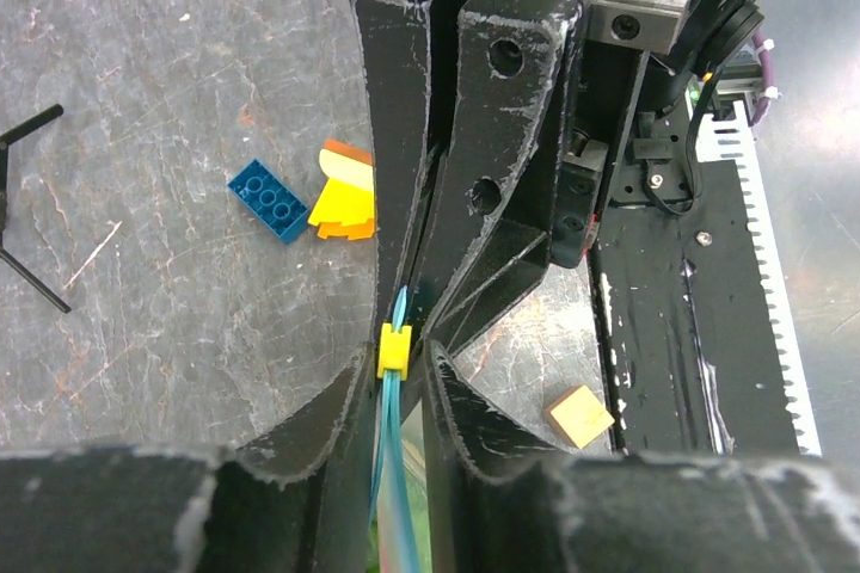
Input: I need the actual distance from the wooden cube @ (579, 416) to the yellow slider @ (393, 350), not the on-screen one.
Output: 23.3cm
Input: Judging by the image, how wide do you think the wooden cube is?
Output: 3.3cm
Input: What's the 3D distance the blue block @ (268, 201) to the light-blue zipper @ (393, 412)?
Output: 30.3cm
